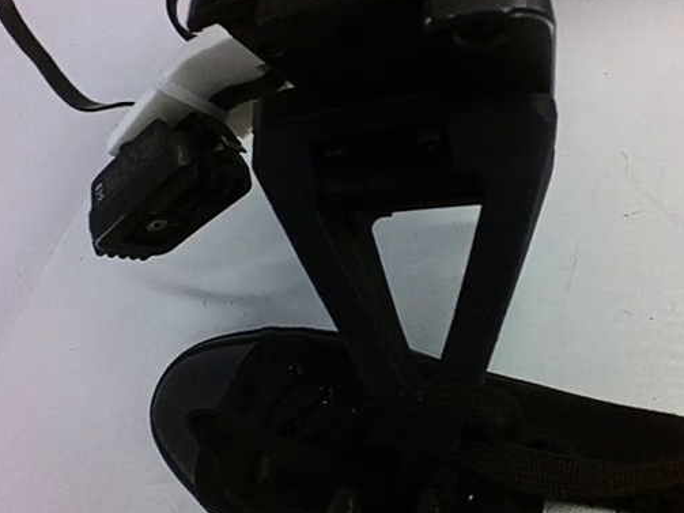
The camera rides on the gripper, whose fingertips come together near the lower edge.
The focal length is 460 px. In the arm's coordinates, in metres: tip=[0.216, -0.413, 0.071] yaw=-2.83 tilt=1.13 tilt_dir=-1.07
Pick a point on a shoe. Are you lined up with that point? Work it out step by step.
Shoe: pixel (502, 490)
Going straight down, the gripper lands at: (408, 506)
Offset right in the picture ≈ 0.022 m
Offset up in the picture ≈ 0.002 m
Picture right, in the arm's axes = (cos(yaw), sin(yaw)) = (cos(-2.83), sin(-2.83)) = (-0.952, -0.307)
Picture up, in the arm's axes = (-sin(yaw), cos(yaw)) = (0.307, -0.952)
Move = offset right × picture right + offset up × picture up = 0.022 × (-0.952, -0.307) + 0.002 × (0.307, -0.952) = (-0.020, -0.009) m
New position = tip + move = (0.216, -0.413) + (-0.020, -0.009) = (0.196, -0.422) m
Distance to move = √((-0.020)² + (-0.009)²) = 0.022 m
Lined up (within 0.02 m)? 0.022 ≥ 0.02, so no
